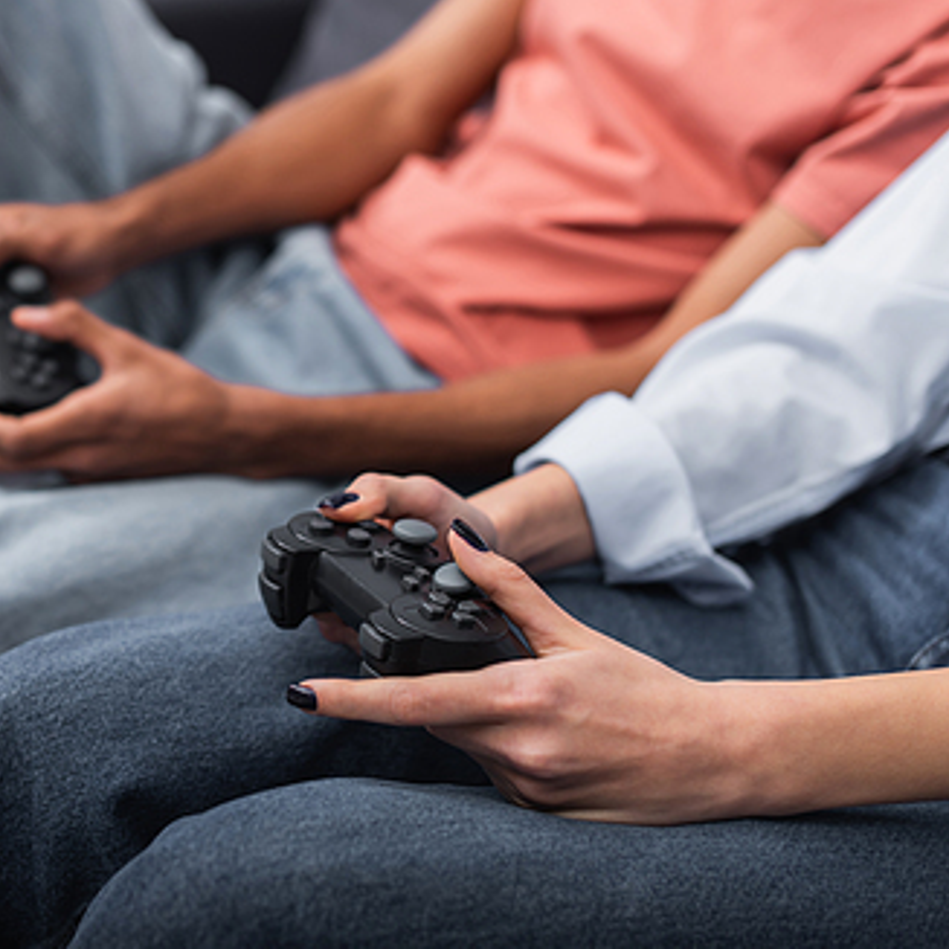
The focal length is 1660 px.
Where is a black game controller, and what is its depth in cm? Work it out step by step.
Location: (384, 596)
Edges: (262, 547), (532, 654)
Span in the image = sqrt((532 - 262)^2 + (654 - 547)^2) = 290 px
Physical span: about 12.5 cm
Distance from the camera = focal length * physical span / span in the image = 1660 * 12.5 / 290 = 71.6 cm
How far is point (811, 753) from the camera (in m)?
0.706
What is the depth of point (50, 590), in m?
0.872
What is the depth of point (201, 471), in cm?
96.5
